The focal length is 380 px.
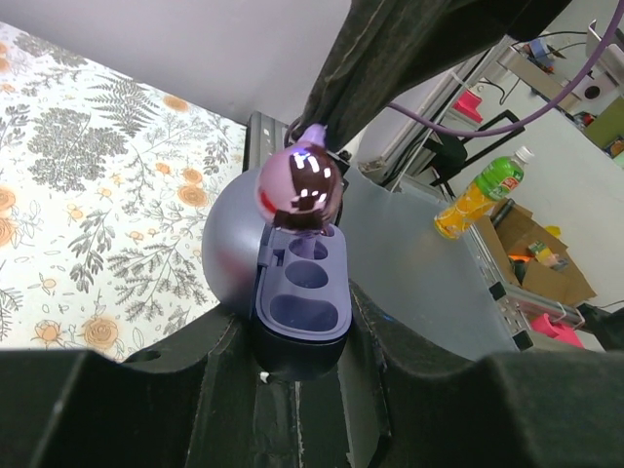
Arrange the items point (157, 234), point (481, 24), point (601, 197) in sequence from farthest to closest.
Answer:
point (601, 197)
point (157, 234)
point (481, 24)

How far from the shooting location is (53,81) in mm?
514

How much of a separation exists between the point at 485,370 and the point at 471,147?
231.9 centimetres

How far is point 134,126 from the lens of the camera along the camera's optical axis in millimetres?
536

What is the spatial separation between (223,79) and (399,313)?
497mm

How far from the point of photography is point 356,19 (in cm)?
7.6

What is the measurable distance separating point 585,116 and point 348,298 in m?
2.715

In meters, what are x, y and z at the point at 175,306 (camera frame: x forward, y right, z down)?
(0.383, -0.130, 0.069)

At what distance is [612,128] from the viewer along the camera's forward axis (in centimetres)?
203.5

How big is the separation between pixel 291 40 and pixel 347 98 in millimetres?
639

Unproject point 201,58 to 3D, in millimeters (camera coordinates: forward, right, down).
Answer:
(647, -175, -305)

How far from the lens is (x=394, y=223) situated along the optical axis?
72.1 cm

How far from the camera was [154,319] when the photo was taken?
362 mm

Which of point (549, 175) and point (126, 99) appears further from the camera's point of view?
point (549, 175)

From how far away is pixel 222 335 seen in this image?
0.282ft

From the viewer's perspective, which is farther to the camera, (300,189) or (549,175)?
(549,175)

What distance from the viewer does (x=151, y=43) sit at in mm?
622
